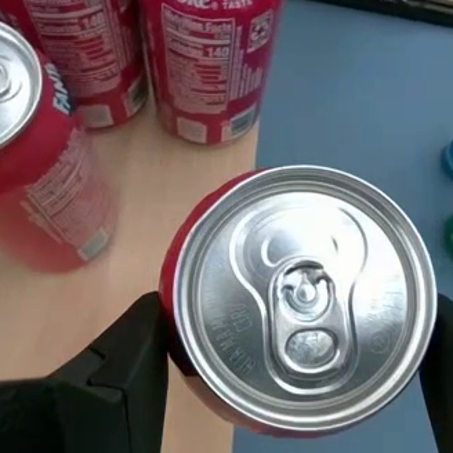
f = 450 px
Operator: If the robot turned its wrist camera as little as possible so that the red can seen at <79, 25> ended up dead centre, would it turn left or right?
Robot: Left.
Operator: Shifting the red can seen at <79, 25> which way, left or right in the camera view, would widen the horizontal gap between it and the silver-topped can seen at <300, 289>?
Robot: Left.
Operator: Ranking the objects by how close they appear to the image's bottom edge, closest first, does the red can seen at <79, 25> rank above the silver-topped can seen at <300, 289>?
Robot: No.
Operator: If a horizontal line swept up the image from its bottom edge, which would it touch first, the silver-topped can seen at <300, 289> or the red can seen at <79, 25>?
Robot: The silver-topped can.
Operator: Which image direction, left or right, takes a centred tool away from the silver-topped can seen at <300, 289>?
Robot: Left.
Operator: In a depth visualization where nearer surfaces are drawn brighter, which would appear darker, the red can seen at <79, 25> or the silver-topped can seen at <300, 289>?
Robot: The red can.
